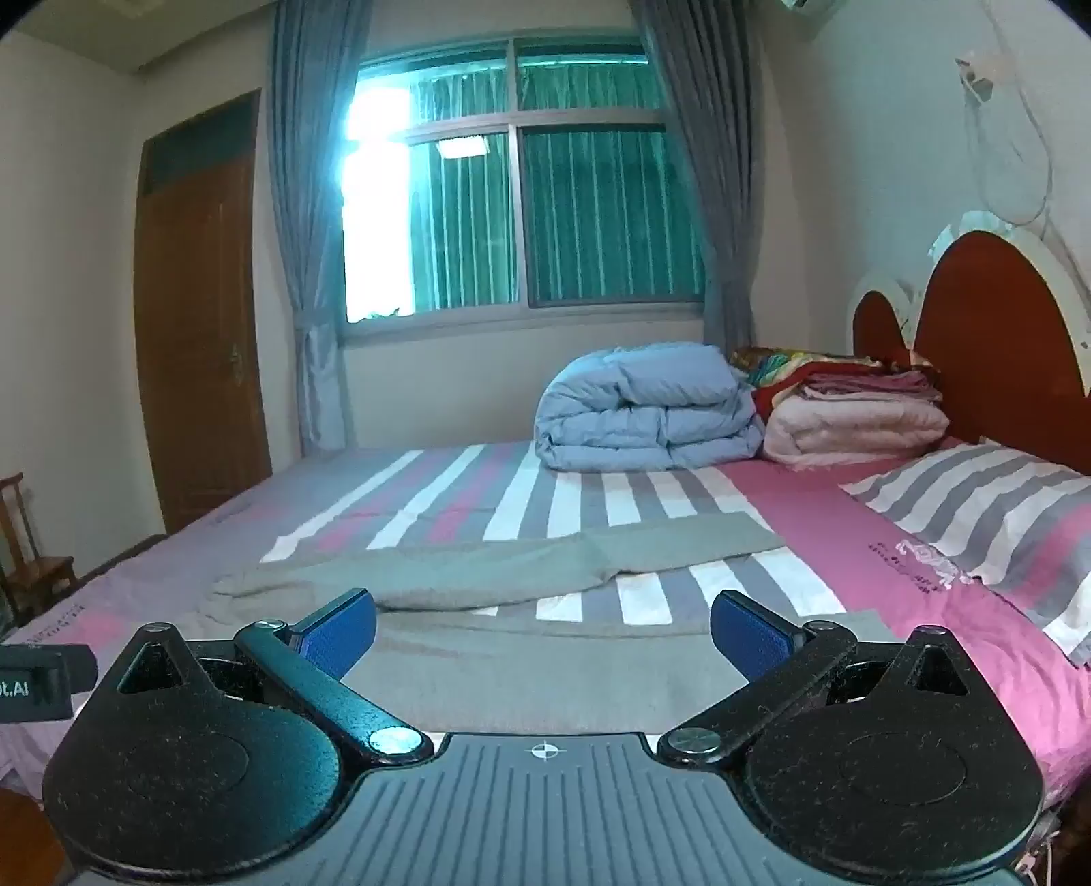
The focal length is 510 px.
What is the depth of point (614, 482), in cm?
105.8
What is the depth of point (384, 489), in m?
1.169
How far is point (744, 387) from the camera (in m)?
1.106
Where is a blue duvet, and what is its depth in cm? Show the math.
Location: (656, 407)
Edge pixels: (536, 413), (752, 401)
Size in pixels = √((752 - 536)² + (413 - 401)²) = 216 px
Real size ≈ 51.3 cm
Distance from the camera = focal length × real size / size in pixels = 510 × 51.3 / 216 = 121.1 cm
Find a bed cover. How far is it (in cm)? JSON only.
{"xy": [846, 558], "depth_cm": 61.3}
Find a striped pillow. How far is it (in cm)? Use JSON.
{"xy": [956, 496], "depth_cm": 61.2}
